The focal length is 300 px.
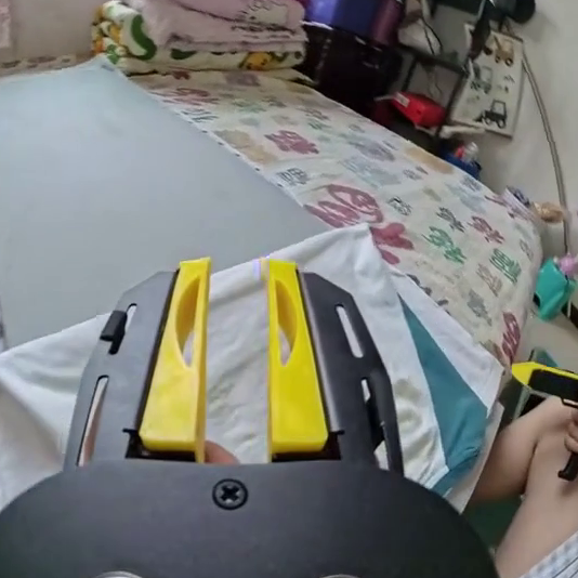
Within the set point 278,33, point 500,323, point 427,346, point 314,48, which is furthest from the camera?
point 314,48

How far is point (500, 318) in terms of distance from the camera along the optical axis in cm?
61.1

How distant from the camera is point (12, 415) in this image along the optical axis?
0.209 m

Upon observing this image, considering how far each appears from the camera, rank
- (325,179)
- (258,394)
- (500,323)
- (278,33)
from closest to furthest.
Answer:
(258,394)
(500,323)
(325,179)
(278,33)

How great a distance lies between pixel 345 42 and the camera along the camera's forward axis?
162.9 cm

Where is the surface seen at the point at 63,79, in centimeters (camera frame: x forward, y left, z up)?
(80.1, 88.8, 84.0)

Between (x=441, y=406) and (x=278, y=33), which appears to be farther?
(x=278, y=33)

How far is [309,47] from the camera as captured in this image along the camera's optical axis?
5.307 feet

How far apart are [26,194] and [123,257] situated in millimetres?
260

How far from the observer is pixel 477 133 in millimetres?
1930

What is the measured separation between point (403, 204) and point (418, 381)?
55.4 cm

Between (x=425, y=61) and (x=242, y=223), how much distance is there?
2608 mm

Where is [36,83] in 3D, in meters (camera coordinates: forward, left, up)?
(0.729, 0.971, 0.797)

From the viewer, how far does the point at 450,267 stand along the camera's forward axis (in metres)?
0.666

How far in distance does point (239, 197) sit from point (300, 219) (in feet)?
0.402

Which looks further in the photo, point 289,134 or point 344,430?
point 289,134

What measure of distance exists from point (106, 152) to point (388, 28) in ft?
7.575

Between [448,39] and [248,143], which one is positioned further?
[448,39]

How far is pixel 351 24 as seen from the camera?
159.7cm

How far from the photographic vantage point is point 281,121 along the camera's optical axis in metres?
0.959

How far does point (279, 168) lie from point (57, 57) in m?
1.743

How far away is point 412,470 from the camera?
31.6 centimetres

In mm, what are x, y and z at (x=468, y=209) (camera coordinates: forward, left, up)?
(956, -638, 258)
